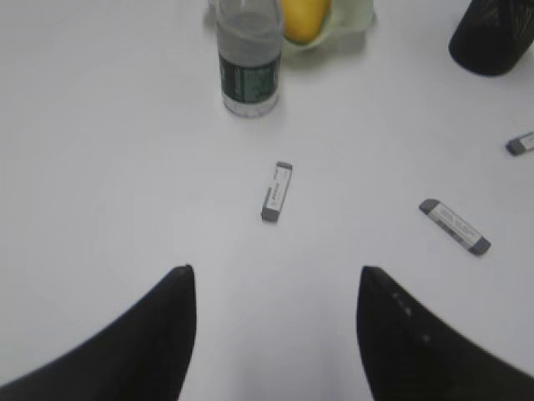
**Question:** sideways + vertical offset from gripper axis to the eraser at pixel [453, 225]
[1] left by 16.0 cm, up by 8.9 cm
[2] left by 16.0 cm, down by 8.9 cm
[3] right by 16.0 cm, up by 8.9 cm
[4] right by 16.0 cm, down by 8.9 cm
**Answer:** 4

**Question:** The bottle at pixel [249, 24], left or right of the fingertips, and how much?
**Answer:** Left by 1.9 cm

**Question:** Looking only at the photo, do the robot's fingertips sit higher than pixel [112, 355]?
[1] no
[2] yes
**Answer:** 2

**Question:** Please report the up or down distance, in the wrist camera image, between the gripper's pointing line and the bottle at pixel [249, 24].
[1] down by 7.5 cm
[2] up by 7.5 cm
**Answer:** 2

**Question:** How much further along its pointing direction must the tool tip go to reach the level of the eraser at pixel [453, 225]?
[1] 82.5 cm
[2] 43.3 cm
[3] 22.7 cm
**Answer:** 3

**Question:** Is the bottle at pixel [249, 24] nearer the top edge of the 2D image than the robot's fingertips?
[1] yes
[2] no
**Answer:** 1

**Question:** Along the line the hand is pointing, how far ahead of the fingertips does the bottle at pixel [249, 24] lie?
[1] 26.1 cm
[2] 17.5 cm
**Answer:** 1

